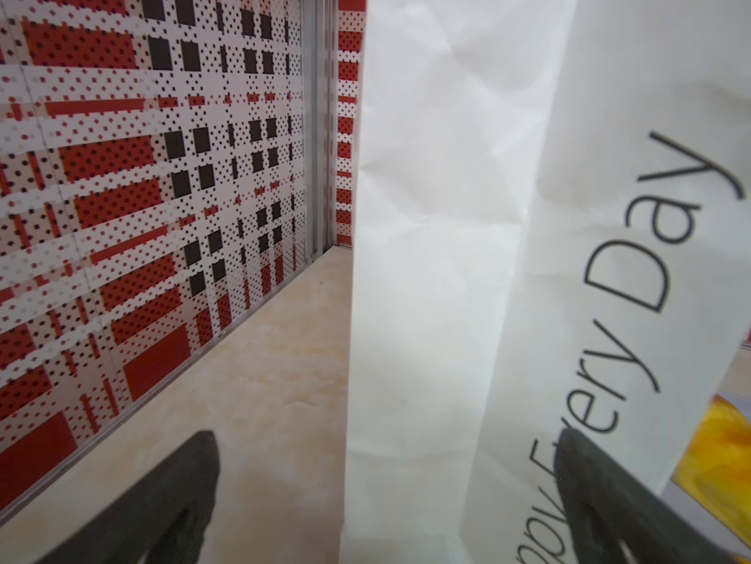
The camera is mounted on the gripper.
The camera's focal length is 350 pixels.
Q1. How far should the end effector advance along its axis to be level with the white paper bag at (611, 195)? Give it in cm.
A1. 1.4 centimeters

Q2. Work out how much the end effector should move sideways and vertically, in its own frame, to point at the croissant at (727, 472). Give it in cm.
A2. Right: 22.2 centimeters, down: 13.3 centimeters

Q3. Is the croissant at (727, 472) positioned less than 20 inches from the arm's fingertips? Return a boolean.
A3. True

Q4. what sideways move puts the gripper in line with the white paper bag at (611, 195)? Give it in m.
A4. Right: 0.052 meters

